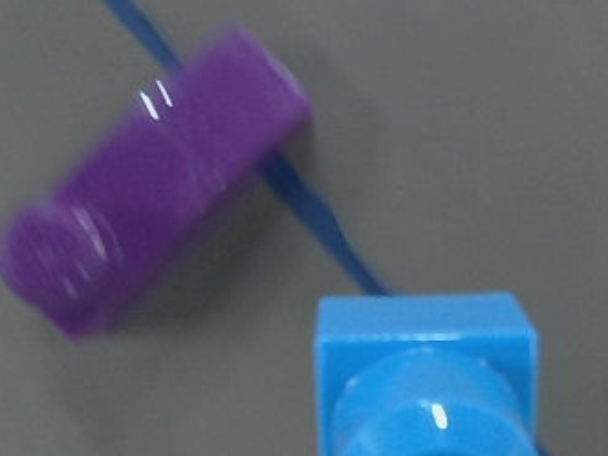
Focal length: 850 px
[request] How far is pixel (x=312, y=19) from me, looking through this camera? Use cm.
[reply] 29.5
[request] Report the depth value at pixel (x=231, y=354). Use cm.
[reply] 27.8
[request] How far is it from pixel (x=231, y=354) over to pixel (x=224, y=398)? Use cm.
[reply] 1.4
